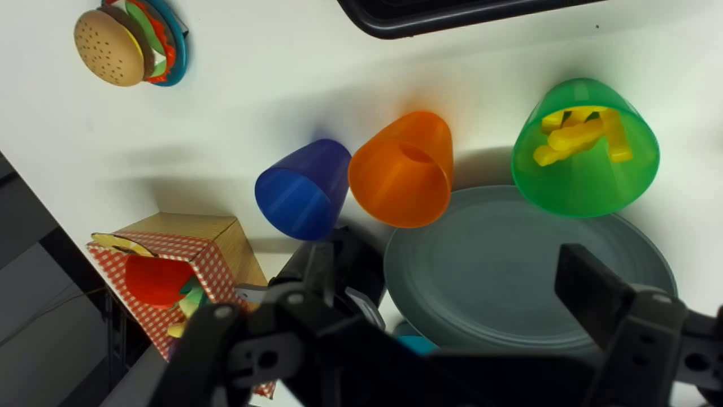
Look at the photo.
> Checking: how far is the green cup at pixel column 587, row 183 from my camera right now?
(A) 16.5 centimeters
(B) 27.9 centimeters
B
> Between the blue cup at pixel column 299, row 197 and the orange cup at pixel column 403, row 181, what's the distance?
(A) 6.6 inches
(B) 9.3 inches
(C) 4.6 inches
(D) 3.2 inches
C
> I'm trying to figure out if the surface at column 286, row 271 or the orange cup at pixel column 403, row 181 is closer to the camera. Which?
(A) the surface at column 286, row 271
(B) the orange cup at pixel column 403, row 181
B
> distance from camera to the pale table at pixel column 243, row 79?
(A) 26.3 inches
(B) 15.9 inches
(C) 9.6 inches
B
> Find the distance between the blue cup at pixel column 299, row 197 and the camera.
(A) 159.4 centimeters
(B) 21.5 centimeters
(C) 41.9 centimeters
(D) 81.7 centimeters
C
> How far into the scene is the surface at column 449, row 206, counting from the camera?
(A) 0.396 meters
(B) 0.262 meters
A
